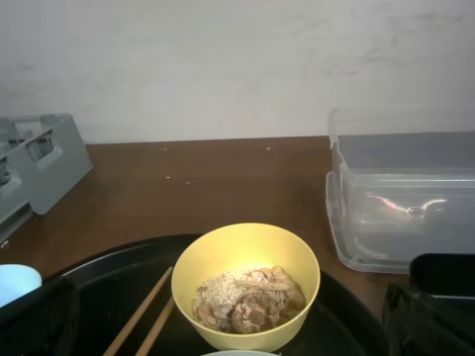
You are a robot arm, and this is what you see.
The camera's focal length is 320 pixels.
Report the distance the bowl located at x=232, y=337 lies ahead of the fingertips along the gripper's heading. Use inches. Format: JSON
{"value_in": 3.3}
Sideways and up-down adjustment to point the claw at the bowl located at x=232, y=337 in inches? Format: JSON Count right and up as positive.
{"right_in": 0.1, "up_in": -4.9}
